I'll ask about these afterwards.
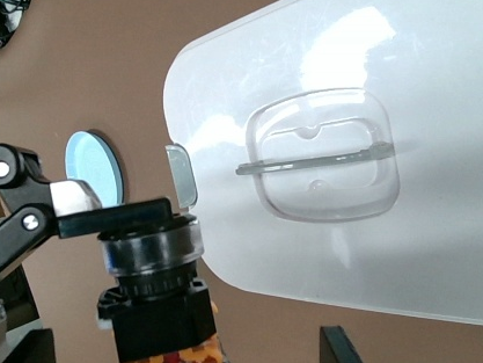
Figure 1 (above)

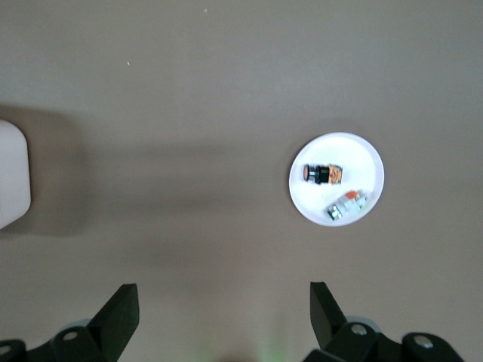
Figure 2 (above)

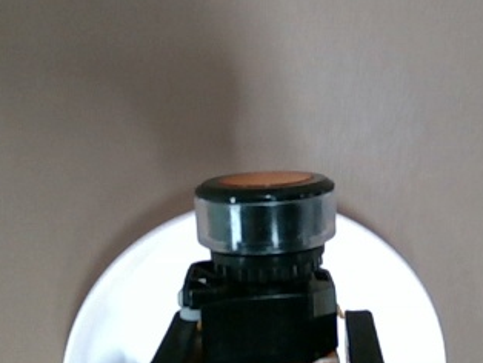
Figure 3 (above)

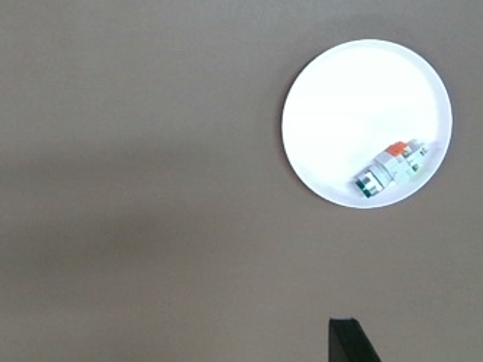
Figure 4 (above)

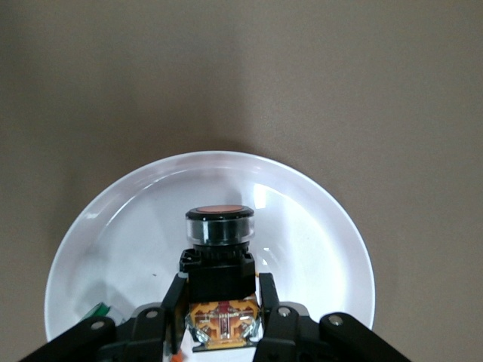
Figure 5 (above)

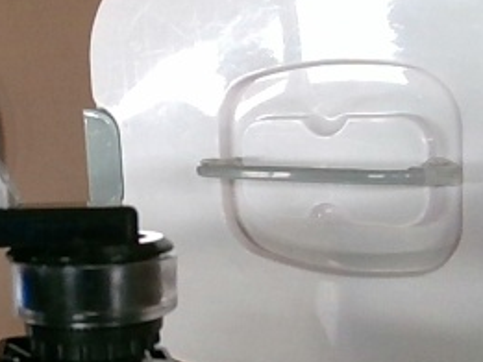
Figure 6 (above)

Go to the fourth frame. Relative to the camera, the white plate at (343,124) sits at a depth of 626 mm.
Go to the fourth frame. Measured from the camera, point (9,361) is 670 mm away.
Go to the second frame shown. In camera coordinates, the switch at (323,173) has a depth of 548 mm.
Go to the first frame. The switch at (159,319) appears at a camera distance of 139 mm.
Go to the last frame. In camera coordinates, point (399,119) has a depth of 310 mm.
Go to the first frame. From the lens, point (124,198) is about 786 mm away.
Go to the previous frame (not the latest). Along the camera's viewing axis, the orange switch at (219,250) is 138 mm out.
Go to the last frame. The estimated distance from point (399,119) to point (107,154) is 180 mm.
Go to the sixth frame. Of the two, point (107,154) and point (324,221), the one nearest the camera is point (324,221).
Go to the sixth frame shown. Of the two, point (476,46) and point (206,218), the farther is point (206,218).
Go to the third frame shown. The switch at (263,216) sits 140 mm from the camera.
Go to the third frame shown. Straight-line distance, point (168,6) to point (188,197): 92 mm.
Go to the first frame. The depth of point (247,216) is 392 mm.
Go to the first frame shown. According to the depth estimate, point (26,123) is 977 mm from the camera.
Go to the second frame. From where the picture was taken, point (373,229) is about 604 mm away.
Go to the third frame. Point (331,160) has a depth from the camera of 291 mm.
